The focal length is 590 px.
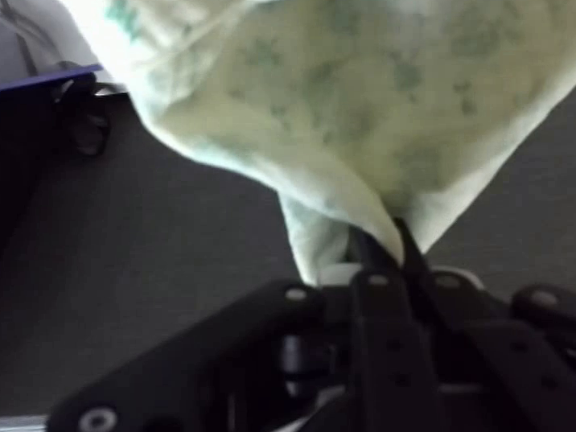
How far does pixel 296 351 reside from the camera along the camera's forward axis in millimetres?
122

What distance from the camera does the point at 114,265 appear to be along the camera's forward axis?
636mm

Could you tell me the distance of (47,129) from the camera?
2.317ft

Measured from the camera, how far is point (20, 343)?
60.0 cm

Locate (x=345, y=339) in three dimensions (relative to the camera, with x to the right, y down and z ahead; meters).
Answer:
(0.012, 0.025, 0.124)

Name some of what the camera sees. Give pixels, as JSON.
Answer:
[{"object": "cloth", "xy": [368, 75]}]

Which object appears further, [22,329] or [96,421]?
[22,329]

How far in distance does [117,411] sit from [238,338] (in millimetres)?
25

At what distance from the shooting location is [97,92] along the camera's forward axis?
0.76m

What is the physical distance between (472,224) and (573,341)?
50.4cm

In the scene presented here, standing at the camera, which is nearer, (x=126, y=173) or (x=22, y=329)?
(x=22, y=329)

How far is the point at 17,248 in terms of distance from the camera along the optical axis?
0.67 metres

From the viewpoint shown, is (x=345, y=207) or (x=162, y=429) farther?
(x=345, y=207)

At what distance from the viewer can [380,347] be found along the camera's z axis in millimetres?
98

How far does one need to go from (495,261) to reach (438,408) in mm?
523

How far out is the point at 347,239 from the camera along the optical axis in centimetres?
16.4

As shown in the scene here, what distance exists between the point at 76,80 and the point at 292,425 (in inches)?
27.66

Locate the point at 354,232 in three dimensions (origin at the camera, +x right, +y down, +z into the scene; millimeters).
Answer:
(18, 4, 161)
